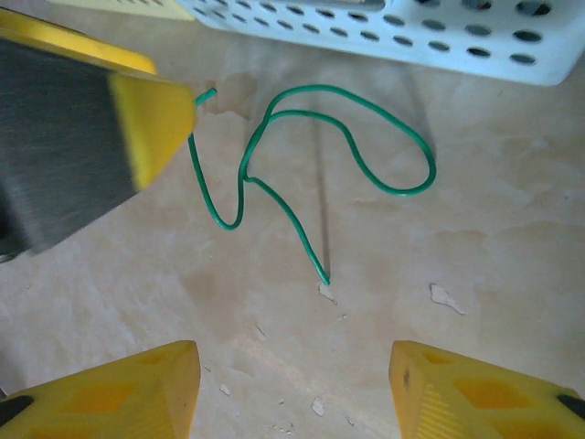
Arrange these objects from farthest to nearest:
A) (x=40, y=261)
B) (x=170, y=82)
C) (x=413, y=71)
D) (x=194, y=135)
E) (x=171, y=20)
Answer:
(x=40, y=261) > (x=171, y=20) > (x=194, y=135) > (x=413, y=71) > (x=170, y=82)

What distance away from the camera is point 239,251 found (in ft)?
0.654

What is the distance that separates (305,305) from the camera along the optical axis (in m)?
0.178

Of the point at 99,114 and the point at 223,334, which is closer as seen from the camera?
the point at 99,114

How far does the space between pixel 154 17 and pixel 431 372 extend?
0.283 metres

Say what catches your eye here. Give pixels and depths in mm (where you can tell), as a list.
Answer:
- table (457, 256): 149 mm
- green cable (311, 88)

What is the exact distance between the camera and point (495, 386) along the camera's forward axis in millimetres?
71

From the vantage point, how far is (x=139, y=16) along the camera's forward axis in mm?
262

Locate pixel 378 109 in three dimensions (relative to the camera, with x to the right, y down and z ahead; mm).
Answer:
(40, -54, 168)

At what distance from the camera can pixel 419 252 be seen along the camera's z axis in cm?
15.6

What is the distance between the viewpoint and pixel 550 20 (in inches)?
3.89

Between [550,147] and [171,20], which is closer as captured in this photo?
[550,147]

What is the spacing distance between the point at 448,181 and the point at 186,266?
0.151 metres

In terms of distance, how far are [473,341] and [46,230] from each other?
0.154 metres

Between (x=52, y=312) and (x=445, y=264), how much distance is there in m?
0.283

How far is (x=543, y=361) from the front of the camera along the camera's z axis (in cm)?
13.1

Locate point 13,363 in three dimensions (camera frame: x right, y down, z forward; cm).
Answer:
(-22.9, 11.5, 29.1)

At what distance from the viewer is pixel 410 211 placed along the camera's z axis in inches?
6.27
